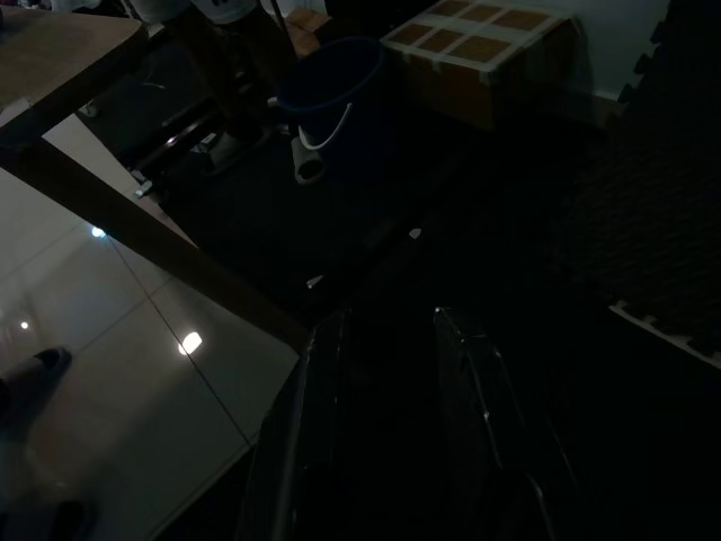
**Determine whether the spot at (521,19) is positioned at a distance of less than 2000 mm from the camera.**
yes

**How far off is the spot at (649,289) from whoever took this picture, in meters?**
about 0.795 m

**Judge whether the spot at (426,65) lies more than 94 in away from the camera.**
no

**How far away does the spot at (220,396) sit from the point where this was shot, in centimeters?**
about 102.4 cm

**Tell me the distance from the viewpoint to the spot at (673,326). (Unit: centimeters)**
about 77.5 cm

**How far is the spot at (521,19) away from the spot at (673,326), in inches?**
about 28.7 in

